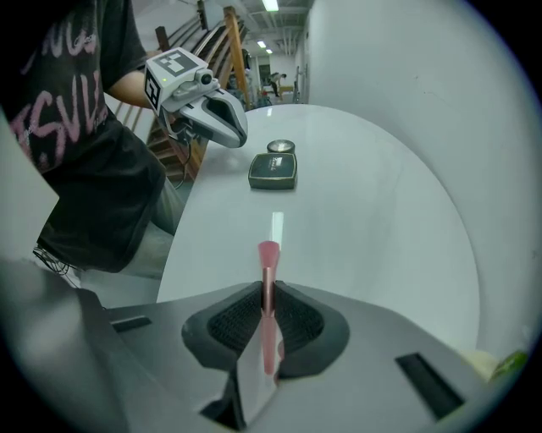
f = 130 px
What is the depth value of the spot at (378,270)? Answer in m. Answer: 0.106 m
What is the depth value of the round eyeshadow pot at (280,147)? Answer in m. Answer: 0.204 m
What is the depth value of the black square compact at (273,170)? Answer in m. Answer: 0.168 m
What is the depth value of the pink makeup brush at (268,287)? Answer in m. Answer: 0.111 m
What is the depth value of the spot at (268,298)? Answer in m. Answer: 0.108 m
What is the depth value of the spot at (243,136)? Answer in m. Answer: 0.164 m
